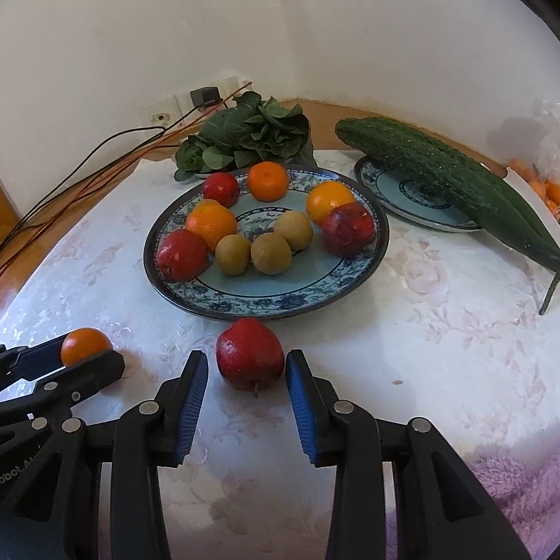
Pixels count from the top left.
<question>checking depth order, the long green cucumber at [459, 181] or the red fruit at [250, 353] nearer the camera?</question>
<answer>The red fruit</answer>
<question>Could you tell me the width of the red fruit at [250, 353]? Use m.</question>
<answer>Roughly 0.029 m</answer>
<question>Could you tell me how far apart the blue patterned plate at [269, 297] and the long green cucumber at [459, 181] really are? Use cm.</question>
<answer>Roughly 16.8 cm</answer>
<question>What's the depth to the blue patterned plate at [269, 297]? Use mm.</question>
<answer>Roughly 151 mm</answer>
